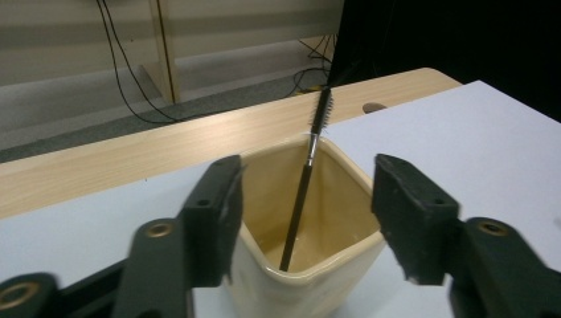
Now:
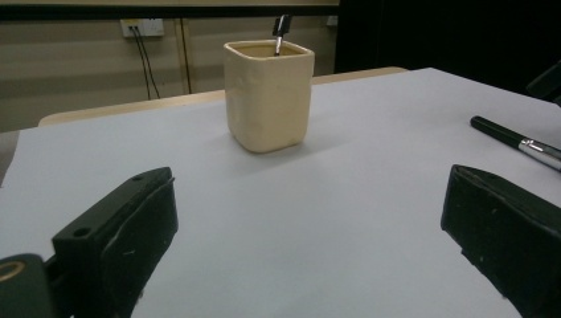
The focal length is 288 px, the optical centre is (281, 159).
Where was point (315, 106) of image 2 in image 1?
hidden
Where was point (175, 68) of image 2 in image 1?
[145, 20]
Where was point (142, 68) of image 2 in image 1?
[101, 20]
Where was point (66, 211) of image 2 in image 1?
out of view
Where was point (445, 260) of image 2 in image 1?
out of view
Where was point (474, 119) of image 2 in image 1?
out of view
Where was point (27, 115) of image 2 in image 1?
out of view
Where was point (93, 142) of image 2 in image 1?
out of view
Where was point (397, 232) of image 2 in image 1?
out of view
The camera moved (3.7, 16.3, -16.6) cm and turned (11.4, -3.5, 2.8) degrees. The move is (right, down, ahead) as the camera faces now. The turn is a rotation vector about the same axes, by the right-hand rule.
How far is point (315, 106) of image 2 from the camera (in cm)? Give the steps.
In image 1: hidden, so can't triangulate
Depth ≈ 46.2 cm
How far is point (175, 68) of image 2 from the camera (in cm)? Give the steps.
In image 1: (145, 20)
Lens distortion: small
Without the rotation = (145, 20) rotated by (-11.4, 3.5, -2.8) degrees = (170, 93)
Disparity in y = 93 - 68 = 25 px
Pixels from centre = 93 - 159 = -66 px
Depth = (focal length · move down - pixels from centre · move ahead) / disparity = (288 · 16.3 - (-66) · (-16.6)) / 25 = (4694.4 - 1095.6) / 25 = 3598.8 / 25 = 144.0 cm
